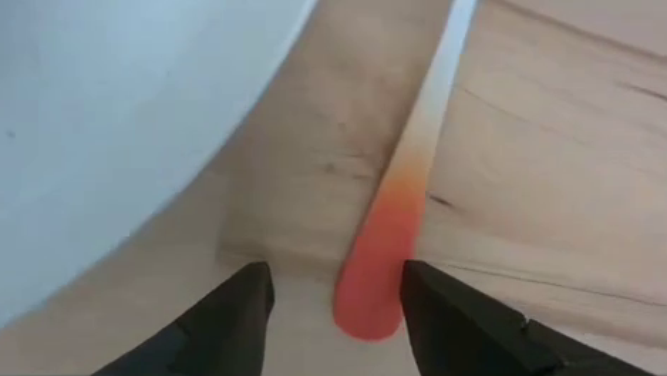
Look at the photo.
> So is the plate at pixel column 49, row 111 left of the fingers, or right of them? Reply in plain English.
Left, I think.
> Can you see if the white-shafted utensil at pixel column 445, row 54 is left of the fingertips? (yes/no)
no
> What's the approach-axis offset to the white-shafted utensil at pixel column 445, row 54 from the fingertips (centimetres)? Reply in plain English.
The white-shafted utensil at pixel column 445, row 54: 1.7 cm.
